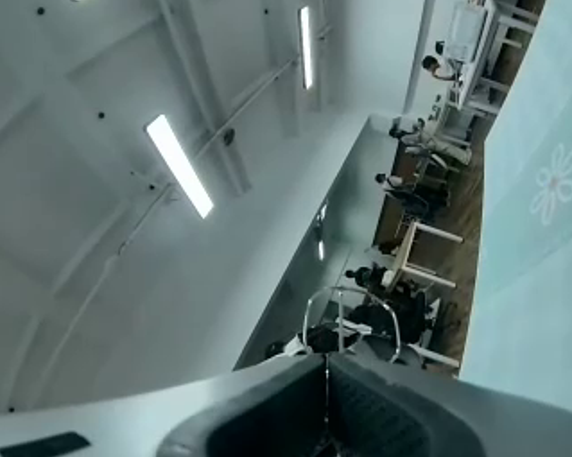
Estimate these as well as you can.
[INFO] distance camera to the surface at (497, 70): 2.71 meters
[INFO] camera range to the surface at (420, 6): 2.85 meters
[INFO] the surface at (232, 298) depth from viewpoint: 3.46 meters
[INFO] the surface at (296, 101) distance from lens: 4.17 meters
[INFO] larger camera distance the surface at (85, 208) or the surface at (117, 248): the surface at (117, 248)
